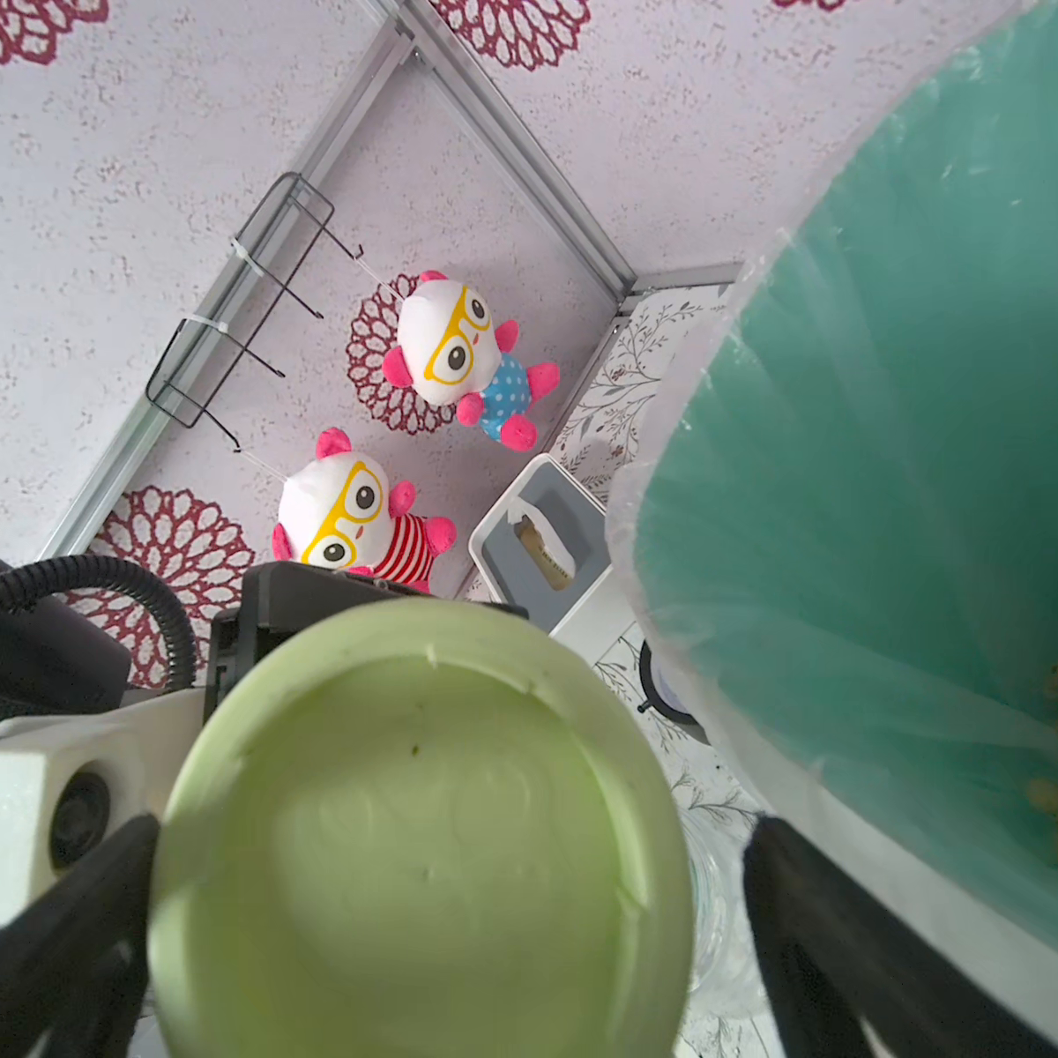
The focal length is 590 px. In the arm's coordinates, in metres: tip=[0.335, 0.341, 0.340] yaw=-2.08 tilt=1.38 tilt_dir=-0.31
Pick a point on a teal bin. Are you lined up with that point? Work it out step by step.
Teal bin: pixel (947, 457)
Where the gripper would land, going straight down: (461, 855)
Gap right in the picture: about 0.105 m
Gap up in the picture: about 0.143 m
Picture right, in the arm's axes = (cos(yaw), sin(yaw)) = (cos(-2.08), sin(-2.08)) = (-0.487, -0.873)
Picture up, in the arm's axes = (-sin(yaw), cos(yaw)) = (0.873, -0.487)
Move = gap right * picture right + gap up * picture up = 0.105 * (-0.487, -0.873) + 0.143 * (0.873, -0.487) = (0.074, -0.161) m
Goal = tip + move = (0.335, 0.341) + (0.074, -0.161) = (0.409, 0.180) m
Distance to move = sqrt(0.074^2 + (-0.161)^2) = 0.177 m
Lined up (within 0.02 m)? 0.177 >= 0.02, so no
